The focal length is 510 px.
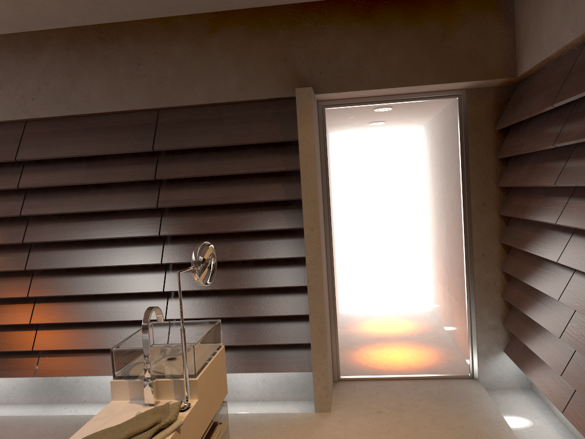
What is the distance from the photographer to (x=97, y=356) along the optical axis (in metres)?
3.56

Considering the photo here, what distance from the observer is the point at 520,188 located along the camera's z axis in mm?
3236

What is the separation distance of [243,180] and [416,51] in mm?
1378

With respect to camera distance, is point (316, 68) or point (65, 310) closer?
point (316, 68)

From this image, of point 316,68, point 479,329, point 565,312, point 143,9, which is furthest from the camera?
point 479,329

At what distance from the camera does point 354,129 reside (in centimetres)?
355

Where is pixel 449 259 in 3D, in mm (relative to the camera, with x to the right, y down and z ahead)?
(1096, 276, 3526)

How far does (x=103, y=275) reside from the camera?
11.5ft

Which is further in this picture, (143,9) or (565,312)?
(143,9)

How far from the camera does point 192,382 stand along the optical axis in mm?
1940

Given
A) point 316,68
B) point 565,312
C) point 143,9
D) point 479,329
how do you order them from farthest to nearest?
point 479,329 > point 316,68 > point 143,9 > point 565,312

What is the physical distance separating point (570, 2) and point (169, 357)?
2.38 metres

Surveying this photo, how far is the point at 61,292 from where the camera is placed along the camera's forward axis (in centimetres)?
349

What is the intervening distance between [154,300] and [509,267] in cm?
238

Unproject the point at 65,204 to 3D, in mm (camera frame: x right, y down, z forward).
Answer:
(-1553, -100, 3474)

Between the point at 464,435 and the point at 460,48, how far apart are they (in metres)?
2.28

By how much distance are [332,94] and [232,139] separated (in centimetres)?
72

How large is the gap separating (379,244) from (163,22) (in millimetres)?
2105

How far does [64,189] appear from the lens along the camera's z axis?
354 cm

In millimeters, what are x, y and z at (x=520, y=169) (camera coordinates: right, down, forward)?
(1390, -304, 3086)

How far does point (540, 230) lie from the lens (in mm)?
2857

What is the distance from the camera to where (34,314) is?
3.55 metres

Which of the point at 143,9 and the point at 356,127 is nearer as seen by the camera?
the point at 143,9
